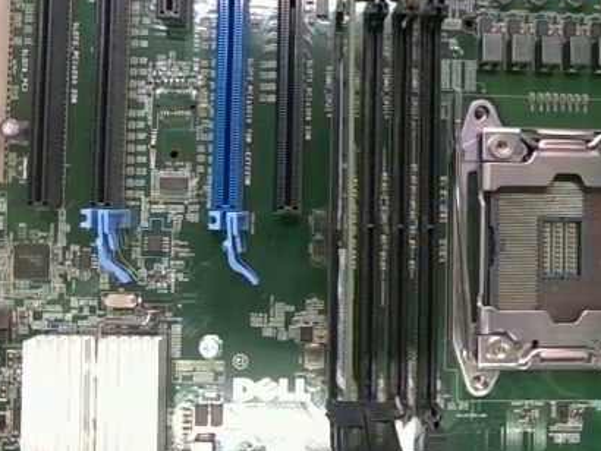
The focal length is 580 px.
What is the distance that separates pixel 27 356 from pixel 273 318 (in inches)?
3.20

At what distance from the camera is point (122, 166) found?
20.3 cm

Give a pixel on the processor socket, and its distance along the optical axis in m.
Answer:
(568, 230), 0.199 m

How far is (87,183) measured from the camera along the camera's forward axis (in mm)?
204

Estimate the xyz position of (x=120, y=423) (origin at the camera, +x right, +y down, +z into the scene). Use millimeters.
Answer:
(-59, 65, 194)

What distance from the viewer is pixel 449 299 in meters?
0.201

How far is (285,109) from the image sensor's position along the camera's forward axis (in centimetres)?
19.7

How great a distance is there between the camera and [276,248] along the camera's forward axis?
20.3 centimetres

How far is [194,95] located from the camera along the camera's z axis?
20.4 cm

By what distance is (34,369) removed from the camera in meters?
0.194

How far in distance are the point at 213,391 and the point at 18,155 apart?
10.6cm

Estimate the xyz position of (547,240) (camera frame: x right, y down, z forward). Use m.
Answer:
(0.087, 0.005, 0.199)

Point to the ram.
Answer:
[339, 185]

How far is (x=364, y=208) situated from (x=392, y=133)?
2.8cm

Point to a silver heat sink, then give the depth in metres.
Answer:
[91,401], 0.194 metres

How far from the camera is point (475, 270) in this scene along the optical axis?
0.200 m

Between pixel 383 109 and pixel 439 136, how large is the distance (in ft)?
0.072
